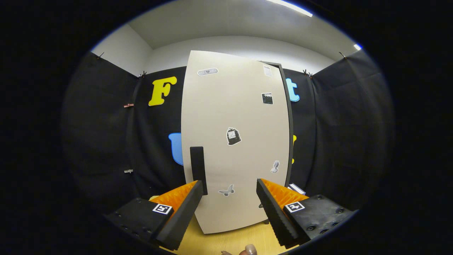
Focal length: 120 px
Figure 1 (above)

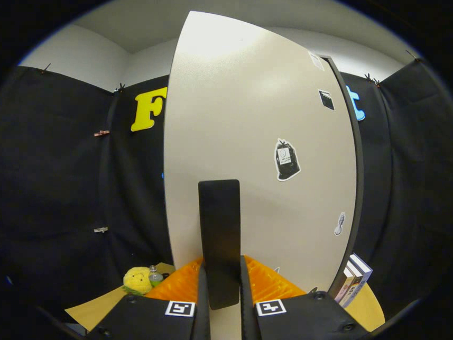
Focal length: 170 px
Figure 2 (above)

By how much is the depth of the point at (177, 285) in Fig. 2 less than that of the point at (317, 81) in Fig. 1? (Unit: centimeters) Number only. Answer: 75.4
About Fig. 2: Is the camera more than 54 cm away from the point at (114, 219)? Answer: yes
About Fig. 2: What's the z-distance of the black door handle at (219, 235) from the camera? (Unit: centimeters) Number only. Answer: 11.0
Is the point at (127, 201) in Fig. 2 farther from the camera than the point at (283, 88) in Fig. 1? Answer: yes
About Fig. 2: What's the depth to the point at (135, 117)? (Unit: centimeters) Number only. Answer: 94.4
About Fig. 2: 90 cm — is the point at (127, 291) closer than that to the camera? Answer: yes
